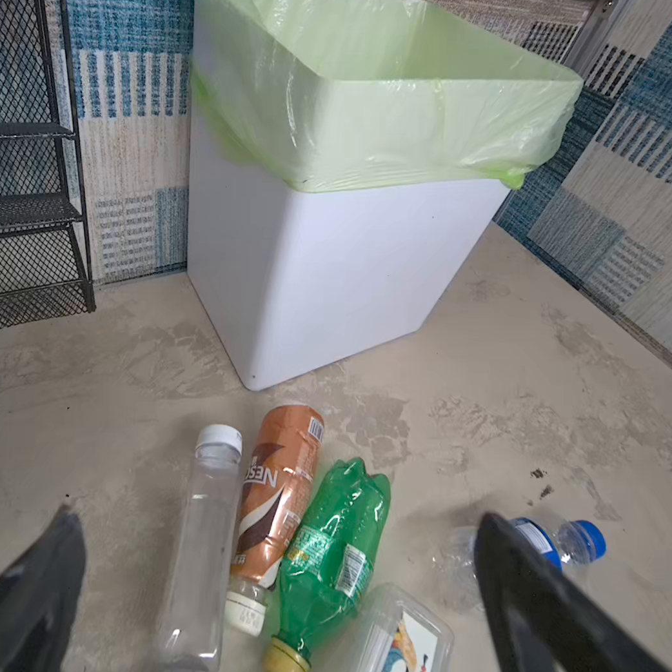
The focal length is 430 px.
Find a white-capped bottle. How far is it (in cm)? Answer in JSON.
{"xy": [193, 610], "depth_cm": 27.4}
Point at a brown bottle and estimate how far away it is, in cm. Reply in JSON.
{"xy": [275, 484], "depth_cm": 35.0}
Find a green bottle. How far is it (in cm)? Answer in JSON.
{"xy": [331, 556], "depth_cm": 34.3}
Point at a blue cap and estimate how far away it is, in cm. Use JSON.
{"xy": [593, 532], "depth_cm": 39.1}
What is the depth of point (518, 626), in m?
0.08
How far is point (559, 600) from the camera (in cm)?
6.9
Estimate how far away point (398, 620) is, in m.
0.30
